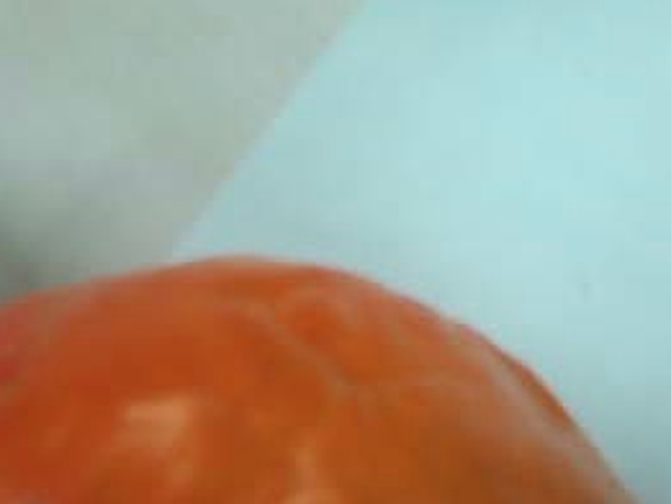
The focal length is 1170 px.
pixel 440,168 distance from lens: 15.1 centimetres
pixel 111,340 distance from lens: 7.9 centimetres
camera depth of pixel 284,168: 15.2 centimetres
distant one of pixel 512,479, pixel 309,235: Pixel 309,235
pixel 572,369-pixel 227,477 closer to camera: Pixel 227,477
pixel 284,168–pixel 309,235 distance: 1.0 centimetres
point-to-point distance pixel 572,369–pixel 440,168: 3.0 centimetres
